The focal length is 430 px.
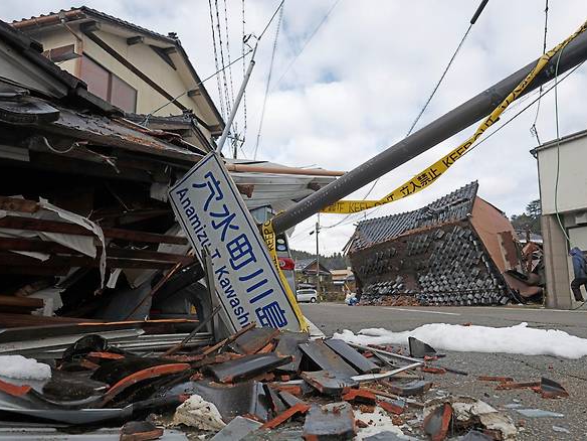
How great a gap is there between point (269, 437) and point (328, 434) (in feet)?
0.86

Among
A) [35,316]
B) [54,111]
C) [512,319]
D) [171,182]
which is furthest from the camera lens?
[512,319]

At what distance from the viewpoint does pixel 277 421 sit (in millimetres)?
1983

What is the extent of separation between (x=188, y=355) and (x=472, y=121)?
2857 mm

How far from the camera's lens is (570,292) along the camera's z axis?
14.0 m

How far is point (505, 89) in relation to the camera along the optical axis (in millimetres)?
3244

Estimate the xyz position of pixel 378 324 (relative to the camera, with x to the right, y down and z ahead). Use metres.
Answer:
(1.43, 1.75, 7.21)

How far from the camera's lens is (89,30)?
11.5m

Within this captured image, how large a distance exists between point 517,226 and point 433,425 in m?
38.7

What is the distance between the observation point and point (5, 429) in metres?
1.83

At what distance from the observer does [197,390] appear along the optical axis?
2.33 meters

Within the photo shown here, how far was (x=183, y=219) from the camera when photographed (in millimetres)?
4268

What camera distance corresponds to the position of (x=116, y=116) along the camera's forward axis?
181 inches

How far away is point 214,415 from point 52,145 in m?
2.29

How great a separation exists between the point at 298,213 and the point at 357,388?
2397mm

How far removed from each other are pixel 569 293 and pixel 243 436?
15432 mm

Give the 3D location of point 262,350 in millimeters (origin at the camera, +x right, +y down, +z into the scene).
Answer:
(-227, 968, 3206)

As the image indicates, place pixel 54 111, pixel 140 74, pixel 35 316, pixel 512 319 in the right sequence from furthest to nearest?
pixel 140 74 > pixel 512 319 > pixel 35 316 > pixel 54 111

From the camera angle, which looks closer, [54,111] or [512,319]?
[54,111]

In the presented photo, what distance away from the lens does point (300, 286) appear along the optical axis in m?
41.8

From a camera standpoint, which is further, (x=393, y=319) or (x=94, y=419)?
(x=393, y=319)

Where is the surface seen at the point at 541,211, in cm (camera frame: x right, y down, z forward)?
(900, -31, 1540)

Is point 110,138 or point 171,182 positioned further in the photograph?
point 171,182
